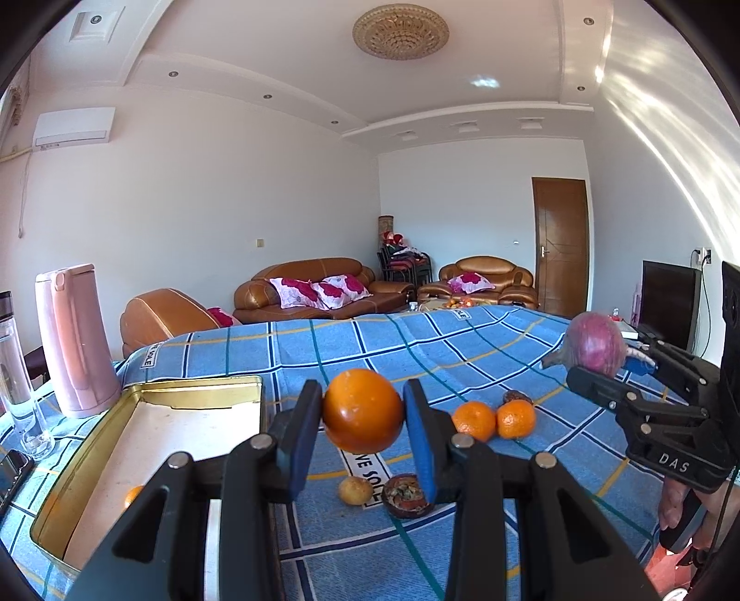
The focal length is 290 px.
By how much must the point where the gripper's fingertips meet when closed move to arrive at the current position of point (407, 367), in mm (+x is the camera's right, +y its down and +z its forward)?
(74, 47, 318)

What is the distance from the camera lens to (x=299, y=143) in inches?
121.32

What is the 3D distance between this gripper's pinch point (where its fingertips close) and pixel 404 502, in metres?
0.114

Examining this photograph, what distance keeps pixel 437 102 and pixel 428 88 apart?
388 mm

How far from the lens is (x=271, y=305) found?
2.525 metres

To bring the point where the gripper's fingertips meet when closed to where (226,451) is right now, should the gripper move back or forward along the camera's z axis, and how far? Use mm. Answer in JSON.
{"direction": "forward", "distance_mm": 116}

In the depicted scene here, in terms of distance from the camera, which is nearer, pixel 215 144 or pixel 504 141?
pixel 215 144

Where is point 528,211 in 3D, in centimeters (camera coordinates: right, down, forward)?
(246.6, -156.2, 345.9)

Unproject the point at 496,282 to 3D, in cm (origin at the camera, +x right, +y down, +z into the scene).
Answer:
(175.3, -43.9, 337.9)

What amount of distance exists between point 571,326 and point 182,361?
0.516 meters

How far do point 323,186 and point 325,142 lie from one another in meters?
0.711

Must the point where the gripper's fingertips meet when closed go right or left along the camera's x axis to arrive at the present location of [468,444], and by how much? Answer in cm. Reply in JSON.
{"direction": "right", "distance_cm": 3.2}

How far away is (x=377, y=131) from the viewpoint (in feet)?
11.723

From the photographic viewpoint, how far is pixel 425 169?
13.606 ft

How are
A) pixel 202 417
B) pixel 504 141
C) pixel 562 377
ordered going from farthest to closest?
pixel 504 141 > pixel 562 377 > pixel 202 417

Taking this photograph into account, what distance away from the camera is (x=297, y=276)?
9.775ft

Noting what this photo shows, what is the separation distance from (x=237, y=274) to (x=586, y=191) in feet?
15.782

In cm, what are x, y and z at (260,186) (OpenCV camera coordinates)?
(-112.1, -143.1, 274.3)

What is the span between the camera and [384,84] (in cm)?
239.1

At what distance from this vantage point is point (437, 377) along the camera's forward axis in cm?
40.9

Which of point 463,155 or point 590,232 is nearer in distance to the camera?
point 590,232

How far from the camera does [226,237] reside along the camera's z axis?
2.509 metres

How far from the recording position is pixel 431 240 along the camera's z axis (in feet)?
14.251

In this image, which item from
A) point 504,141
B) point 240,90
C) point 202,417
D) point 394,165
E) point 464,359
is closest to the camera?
point 202,417

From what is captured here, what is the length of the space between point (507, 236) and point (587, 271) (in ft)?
4.542

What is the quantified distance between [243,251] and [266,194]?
72.6 cm
